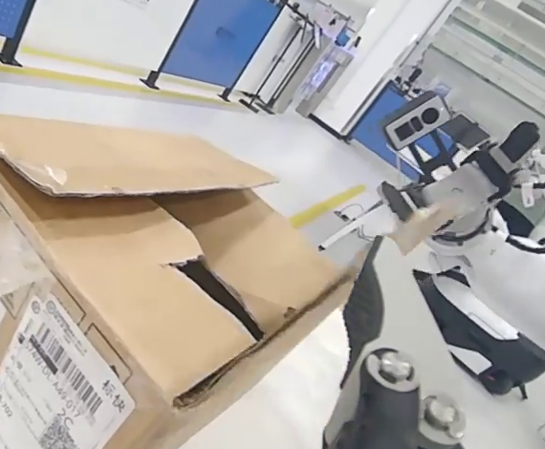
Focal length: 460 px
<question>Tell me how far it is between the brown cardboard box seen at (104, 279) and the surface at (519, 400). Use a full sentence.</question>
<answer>The direct distance between the brown cardboard box seen at (104, 279) and the surface at (519, 400) works out to 314 centimeters.</answer>
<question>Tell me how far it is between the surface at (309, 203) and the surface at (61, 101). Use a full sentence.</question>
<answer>The direct distance between the surface at (309, 203) and the surface at (61, 101) works out to 202 centimeters.</answer>
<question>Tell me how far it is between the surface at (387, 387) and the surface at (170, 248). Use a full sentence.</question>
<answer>The direct distance between the surface at (387, 387) and the surface at (170, 248) works out to 22 centimeters.</answer>
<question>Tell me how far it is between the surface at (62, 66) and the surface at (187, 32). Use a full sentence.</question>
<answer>The direct distance between the surface at (62, 66) and the surface at (187, 32) works out to 121 centimeters.</answer>
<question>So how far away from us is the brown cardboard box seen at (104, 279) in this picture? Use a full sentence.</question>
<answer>Looking through the camera, the brown cardboard box seen at (104, 279) is about 23 centimeters away.</answer>
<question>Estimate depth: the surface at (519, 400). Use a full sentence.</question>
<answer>The camera sees the surface at (519, 400) at a depth of 287 centimeters.</answer>
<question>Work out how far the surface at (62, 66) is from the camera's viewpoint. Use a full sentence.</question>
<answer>Seen from the camera, the surface at (62, 66) lies at a depth of 268 centimeters.</answer>
